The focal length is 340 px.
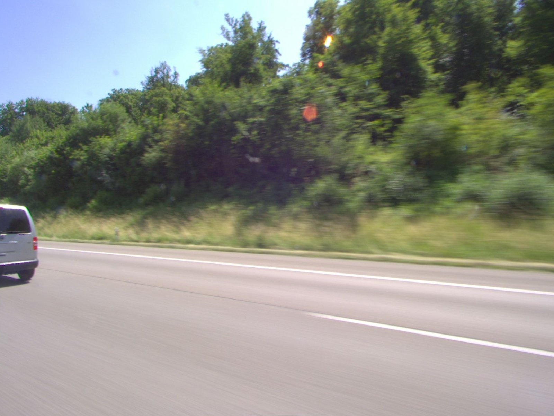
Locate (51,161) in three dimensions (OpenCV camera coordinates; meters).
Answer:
(-26.95, -5.30, 41.48)

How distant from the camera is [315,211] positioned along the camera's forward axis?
19.0 metres

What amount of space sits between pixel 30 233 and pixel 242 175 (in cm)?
2185

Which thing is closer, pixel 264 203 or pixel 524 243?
pixel 524 243

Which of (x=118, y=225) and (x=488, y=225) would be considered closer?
(x=488, y=225)

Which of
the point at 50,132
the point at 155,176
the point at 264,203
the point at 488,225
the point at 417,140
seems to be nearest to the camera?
the point at 488,225

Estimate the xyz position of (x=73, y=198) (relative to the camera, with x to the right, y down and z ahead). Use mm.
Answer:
(-21622, -977, 36736)

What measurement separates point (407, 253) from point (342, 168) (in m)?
9.90

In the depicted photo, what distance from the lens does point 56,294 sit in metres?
6.94

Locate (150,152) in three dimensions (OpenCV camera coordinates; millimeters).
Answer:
(-12069, -5080, 32828)

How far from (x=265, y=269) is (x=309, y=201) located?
1173cm

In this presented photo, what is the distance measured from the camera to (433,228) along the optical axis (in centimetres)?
1497

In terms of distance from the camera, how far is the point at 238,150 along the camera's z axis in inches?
1096

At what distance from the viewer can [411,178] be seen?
18279mm

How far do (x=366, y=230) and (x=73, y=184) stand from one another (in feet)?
124

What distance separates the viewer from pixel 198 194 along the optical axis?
28201mm

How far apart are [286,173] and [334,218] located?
27.9 feet

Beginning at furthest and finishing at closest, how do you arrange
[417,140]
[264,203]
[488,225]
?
[264,203], [417,140], [488,225]

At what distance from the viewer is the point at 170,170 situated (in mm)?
31419

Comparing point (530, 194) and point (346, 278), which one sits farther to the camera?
point (530, 194)

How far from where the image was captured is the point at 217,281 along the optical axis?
8206mm

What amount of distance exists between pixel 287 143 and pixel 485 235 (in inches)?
557

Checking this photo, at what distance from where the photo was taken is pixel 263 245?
1768 cm
